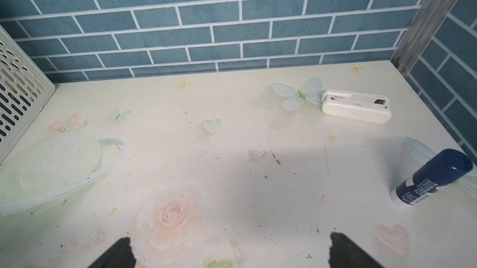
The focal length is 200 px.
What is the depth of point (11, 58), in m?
0.385
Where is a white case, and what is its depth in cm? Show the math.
Position in the image: (361, 106)
Opposite edges: (355, 119), (358, 92)
Size in the image = sqrt((358 - 355)^2 + (119 - 92)^2) = 27 px
Actual size: about 4.6 cm
Distance = focal length * actual size / size in the image = 200 * 4.6 / 27 = 34.1 cm
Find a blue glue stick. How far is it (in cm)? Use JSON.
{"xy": [450, 165], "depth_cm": 20.0}
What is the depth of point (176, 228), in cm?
27.4
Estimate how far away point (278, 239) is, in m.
0.256
